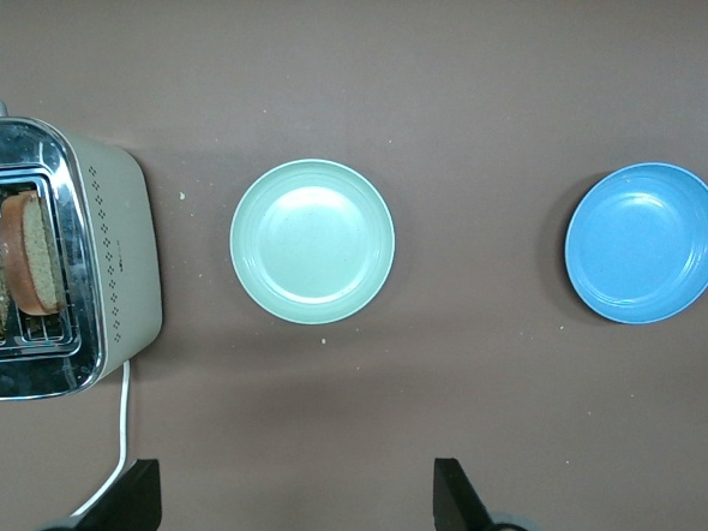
The left/right displacement of the bread slice at (31,273) relative to the tool tip is 229 millimetres to the left.
To point right at the mint-green plate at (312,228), the image-frame shift for the gripper is up.
In the gripper's forward direction, the gap from the tips to the mint-green plate measures 425 millimetres.
Looking down the gripper's axis, the fingertips are behind the bread slice at (31,273) by 213 millimetres.
